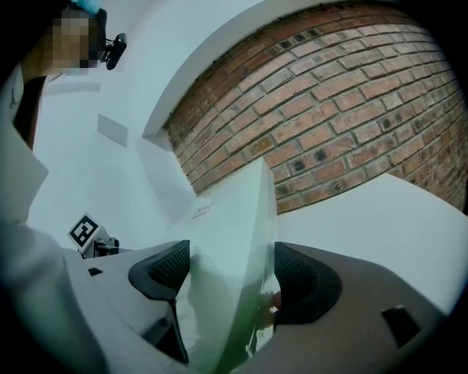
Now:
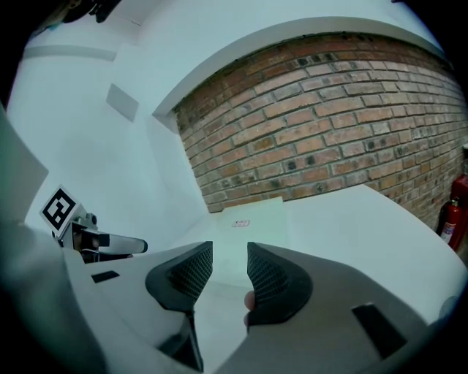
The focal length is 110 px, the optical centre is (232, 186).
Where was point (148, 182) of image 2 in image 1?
[146, 206]
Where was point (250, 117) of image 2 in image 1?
[240, 118]
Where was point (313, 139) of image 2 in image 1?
[319, 129]
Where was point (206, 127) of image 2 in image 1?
[197, 139]
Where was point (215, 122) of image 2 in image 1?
[205, 132]
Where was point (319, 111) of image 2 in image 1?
[319, 94]
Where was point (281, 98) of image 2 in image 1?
[271, 89]
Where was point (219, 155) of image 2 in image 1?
[214, 167]
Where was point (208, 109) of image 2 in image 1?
[195, 119]
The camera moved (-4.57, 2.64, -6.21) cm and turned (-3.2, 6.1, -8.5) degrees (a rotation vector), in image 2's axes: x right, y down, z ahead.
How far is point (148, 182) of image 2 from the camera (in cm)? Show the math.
Same point in image 1: (146, 206)
Lens distortion: too large to triangulate
Depth ≈ 42.5 cm
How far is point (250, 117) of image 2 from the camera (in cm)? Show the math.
Same point in image 1: (240, 118)
Lens distortion: too large to triangulate
Depth ≈ 41.9 cm
